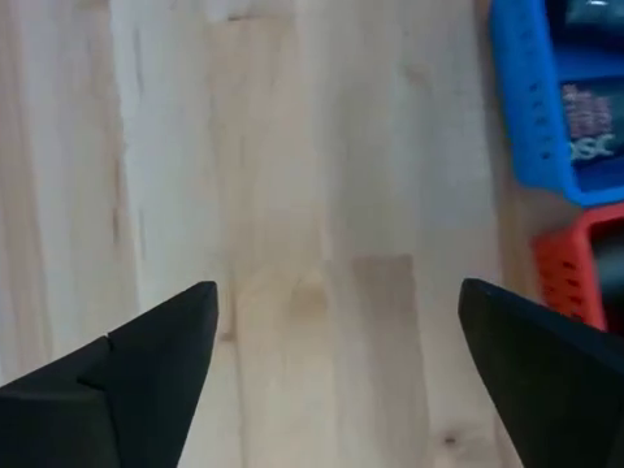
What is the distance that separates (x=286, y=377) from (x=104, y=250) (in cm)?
10.6

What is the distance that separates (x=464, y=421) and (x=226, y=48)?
213 mm

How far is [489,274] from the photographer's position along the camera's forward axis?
0.205 metres

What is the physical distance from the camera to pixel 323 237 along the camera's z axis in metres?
0.203

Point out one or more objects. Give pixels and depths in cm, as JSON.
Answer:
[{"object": "blue basket", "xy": [603, 98], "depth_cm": 18.9}]

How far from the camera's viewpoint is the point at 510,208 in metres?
0.206

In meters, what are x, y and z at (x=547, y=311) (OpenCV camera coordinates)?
(0.048, 0.016, 0.086)

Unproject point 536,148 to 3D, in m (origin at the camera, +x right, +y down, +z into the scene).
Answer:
(0.093, -0.035, 0.175)

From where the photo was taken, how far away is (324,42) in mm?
204

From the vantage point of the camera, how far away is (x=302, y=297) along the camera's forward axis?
0.203 meters

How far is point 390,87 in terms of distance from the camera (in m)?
0.204

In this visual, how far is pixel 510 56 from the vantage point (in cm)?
18.3

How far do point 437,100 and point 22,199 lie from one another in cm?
20.4

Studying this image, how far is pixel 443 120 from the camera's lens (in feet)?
0.672

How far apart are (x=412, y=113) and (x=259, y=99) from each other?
0.074m
